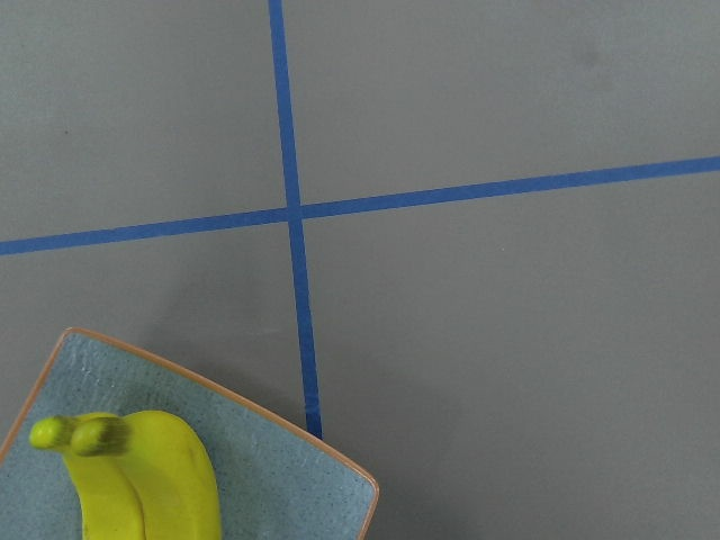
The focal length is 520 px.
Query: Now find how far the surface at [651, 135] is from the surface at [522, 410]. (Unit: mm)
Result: The distance of the surface at [522, 410] from the surface at [651, 135] is about 213 millimeters.
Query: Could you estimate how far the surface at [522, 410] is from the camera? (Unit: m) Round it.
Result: From the viewpoint of this photo, the surface at [522, 410] is 0.35 meters away.
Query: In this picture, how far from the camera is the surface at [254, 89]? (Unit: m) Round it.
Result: The range from the camera to the surface at [254, 89] is 0.39 meters.
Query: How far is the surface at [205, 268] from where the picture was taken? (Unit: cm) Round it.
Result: In this image, the depth of the surface at [205, 268] is roughly 37 centimeters.
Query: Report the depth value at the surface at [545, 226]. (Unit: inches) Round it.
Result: The z-distance from the camera to the surface at [545, 226] is 14 inches.
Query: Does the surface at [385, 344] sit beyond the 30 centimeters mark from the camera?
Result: Yes.
